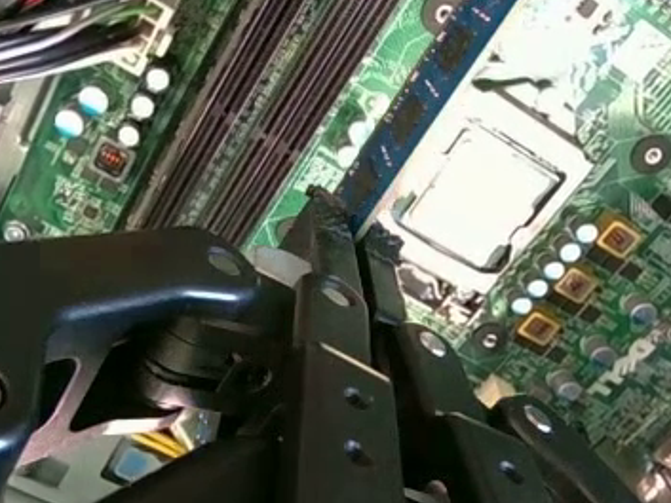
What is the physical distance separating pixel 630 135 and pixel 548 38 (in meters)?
0.039

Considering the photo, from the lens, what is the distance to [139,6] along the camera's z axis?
0.566 feet

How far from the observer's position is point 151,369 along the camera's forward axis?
0.347 ft

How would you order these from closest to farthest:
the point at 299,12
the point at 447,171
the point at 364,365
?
the point at 364,365 < the point at 299,12 < the point at 447,171

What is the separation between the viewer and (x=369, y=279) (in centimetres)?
14.2

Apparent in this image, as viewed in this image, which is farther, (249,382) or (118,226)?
(118,226)

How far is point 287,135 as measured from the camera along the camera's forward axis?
0.212 m

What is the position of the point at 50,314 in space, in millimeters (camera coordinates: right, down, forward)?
(-32, 7, 83)

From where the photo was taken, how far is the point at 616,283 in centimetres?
24.4

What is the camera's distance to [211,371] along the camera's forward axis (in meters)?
0.108

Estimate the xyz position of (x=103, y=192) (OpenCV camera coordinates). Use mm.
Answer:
(-68, -17, 219)

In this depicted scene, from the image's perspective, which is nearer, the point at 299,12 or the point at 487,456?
the point at 487,456

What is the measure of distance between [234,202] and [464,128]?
0.068m

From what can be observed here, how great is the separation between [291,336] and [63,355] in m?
0.038

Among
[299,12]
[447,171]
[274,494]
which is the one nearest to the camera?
[274,494]

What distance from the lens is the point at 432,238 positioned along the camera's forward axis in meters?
0.227

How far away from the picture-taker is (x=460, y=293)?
238 mm

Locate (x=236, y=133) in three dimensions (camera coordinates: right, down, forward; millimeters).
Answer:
(-27, -32, 209)

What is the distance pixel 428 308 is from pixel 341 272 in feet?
0.363

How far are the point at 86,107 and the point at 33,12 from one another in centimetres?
5.8

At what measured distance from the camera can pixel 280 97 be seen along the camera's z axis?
20.6 centimetres

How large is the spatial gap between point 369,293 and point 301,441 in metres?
0.061

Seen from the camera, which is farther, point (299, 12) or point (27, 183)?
point (27, 183)
